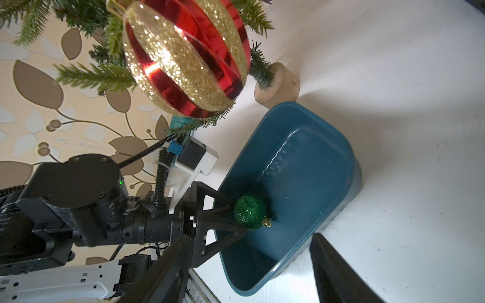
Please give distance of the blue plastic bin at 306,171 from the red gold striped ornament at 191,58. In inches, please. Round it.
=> Approx. 9 inches.
